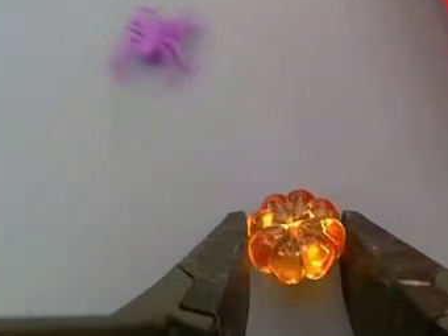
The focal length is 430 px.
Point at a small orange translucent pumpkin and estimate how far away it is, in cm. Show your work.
Position in the image: (297, 229)
Opposite edges: (296, 190), (296, 282)
Size in pixels = 282 − 190 = 92 px
Real size ≈ 2.2 cm
Depth = focal length × real size / size in pixels = 430 × 2.2 / 92 = 10.3 cm
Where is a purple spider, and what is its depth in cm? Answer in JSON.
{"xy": [156, 33], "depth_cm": 14.9}
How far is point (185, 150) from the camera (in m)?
0.13
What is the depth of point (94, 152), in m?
0.13
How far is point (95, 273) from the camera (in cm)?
11.7
